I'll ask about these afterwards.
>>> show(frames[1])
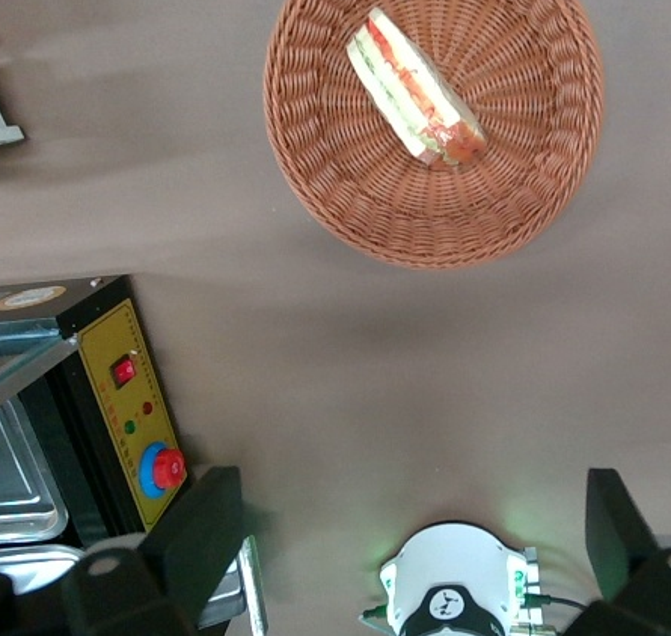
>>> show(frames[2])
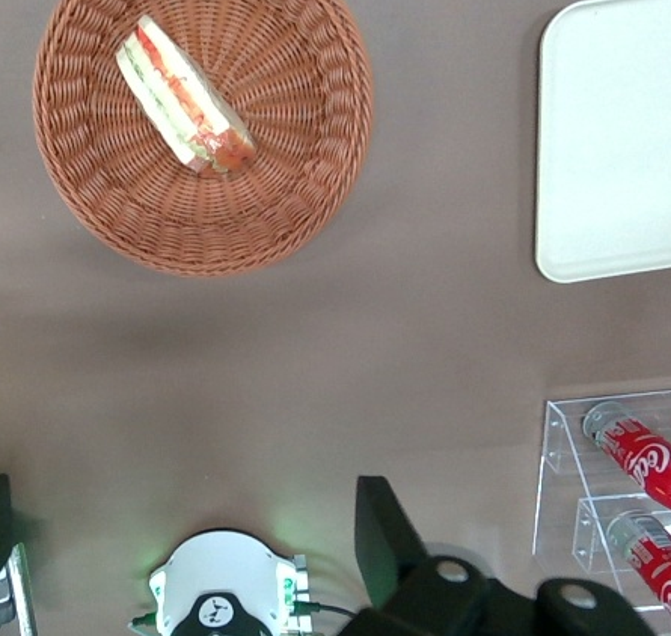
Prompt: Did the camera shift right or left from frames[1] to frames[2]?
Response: Right

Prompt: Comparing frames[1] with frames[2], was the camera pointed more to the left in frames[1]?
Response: Yes

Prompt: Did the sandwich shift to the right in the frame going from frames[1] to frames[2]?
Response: No

